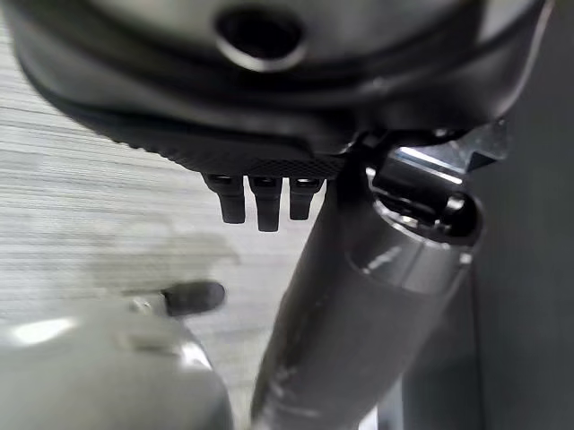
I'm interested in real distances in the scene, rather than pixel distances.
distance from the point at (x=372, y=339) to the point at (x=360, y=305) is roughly 1.2 centimetres
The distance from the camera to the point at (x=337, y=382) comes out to 9.0 centimetres.
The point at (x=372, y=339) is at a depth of 7.9 centimetres.
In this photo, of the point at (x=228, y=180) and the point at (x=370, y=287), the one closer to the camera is the point at (x=370, y=287).
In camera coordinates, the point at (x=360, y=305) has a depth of 7.6 centimetres.
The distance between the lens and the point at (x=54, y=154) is 50.9 centimetres.
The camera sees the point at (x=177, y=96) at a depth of 5.3 centimetres.
